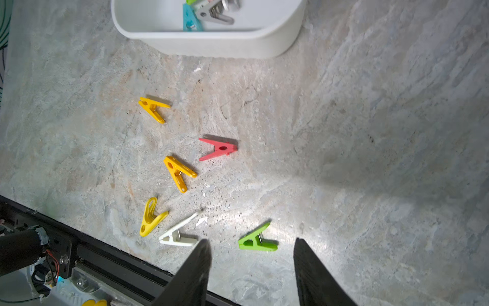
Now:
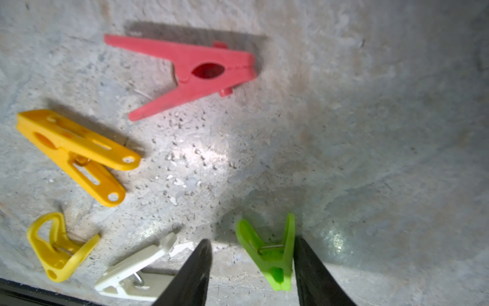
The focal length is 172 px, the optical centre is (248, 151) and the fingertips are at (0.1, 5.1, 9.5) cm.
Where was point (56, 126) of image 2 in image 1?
[175, 161]
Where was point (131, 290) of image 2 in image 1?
[175, 241]
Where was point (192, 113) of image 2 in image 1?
[217, 160]
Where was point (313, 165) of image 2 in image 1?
[254, 180]
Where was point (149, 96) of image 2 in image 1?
[205, 154]
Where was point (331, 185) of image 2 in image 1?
[261, 189]
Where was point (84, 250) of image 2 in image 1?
[158, 219]
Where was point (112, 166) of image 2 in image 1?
[188, 176]
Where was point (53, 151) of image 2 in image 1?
[171, 169]
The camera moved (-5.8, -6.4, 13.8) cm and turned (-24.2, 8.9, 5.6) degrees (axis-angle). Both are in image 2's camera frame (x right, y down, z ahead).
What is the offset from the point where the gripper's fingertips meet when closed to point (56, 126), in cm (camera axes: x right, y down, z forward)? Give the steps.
In image 1: (175, 161)
Lens distortion: small
With the camera's turn undone = (175, 161) rotated by (24.2, -8.9, -5.6) degrees = (133, 93)
Disparity in x = 133 − 56 = 77 px
Pixels from centre = 133 − 248 = -115 px
Depth = (focal length × move right − pixels from centre × move ahead) / disparity = (172 × (-5.8) − (-115) × 13.8) / 77 = (-997.6 − (-1587)) / 77 = 589.4 / 77 = 7.7 cm
Right of the camera = (x − centre x) × depth / focal length = (56 − 248) × 7.7 / 172 = -8.6 cm
Down from the camera = (y − centre y) × depth / focal length = (126 − 151) × 7.7 / 172 = -1.1 cm
From the fingertips = (right, down, depth) − fingertips = (-8.6, -1.1, 7.7) − (0.1, 5.1, 9.5) = (-8.7, -6.2, -1.8) cm
Between the fingers? no
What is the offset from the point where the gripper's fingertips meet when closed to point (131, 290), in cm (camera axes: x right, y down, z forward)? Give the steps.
In image 1: (175, 241)
Lens distortion: small
With the camera's turn undone = (175, 241) rotated by (24.2, -8.9, -5.6) degrees = (158, 172)
Disparity in y = 172 − 290 = -118 px
Pixels from centre = 172 − 151 = 21 px
Depth = (focal length × move down − pixels from centre × move ahead) / disparity = (172 × (-6.4) − 21 × 13.8) / (-118) = (-1100.8 − 289.8) / (-118) = -1390.6 / (-118) = 11.8 cm
Right of the camera ≈ -8.0 cm
Down from the camera ≈ 8.9 cm
From the fingertips = (right, down, depth) − fingertips = (-8.0, 8.9, 11.8) − (0.1, 5.1, 9.5) = (-8.1, 3.8, 2.3) cm
Between the fingers? no
